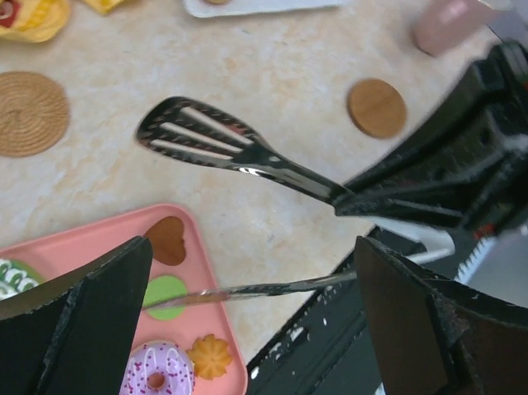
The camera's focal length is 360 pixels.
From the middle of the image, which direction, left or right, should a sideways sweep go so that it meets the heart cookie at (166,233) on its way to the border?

left

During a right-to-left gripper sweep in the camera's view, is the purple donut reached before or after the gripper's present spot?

after

